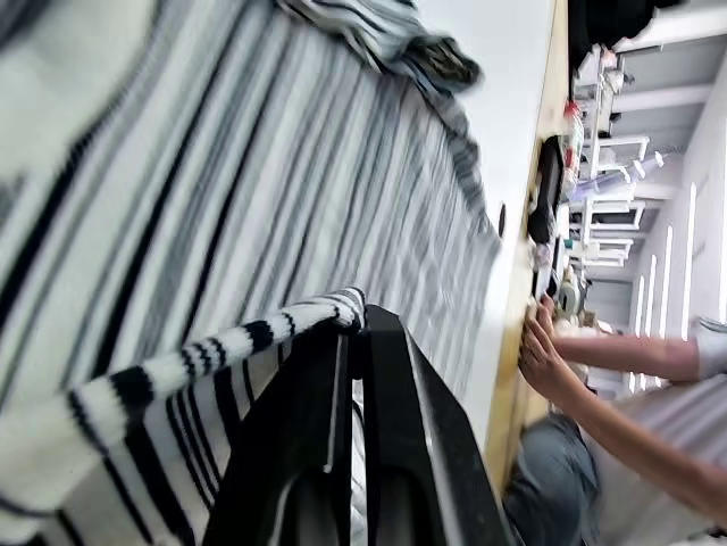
The spot at pixel (x=649, y=471) appears at a camera distance of 0.671 m.
With the spot at pixel (x=48, y=249) set to zero depth, the spot at pixel (x=551, y=372) sits at 0.658 m.
Looking through the camera, the spot at pixel (x=560, y=168) is about 0.702 m away.
In this image, the depth of the spot at pixel (x=65, y=32) is roughly 0.074 m.
